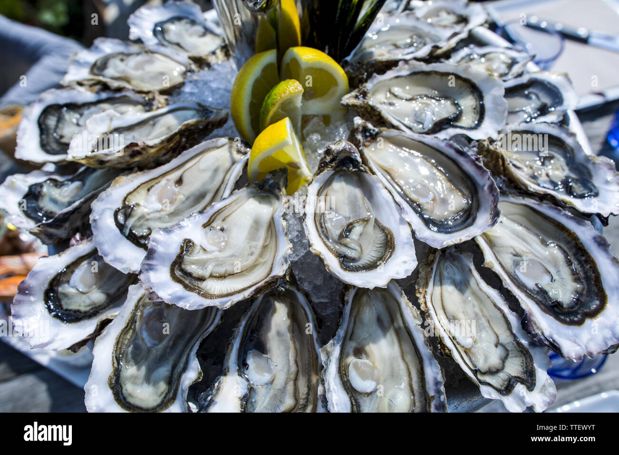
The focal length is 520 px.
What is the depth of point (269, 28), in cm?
32.0
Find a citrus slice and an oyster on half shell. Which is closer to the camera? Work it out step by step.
Citrus slice: at (253, 92), depth ≈ 32.2 cm
Oyster on half shell: at (483, 332), depth ≈ 28.2 cm
Compare the depths: 28.2 < 32.2
Answer: oyster on half shell
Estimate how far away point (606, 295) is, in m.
0.280
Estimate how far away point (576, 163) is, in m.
0.324
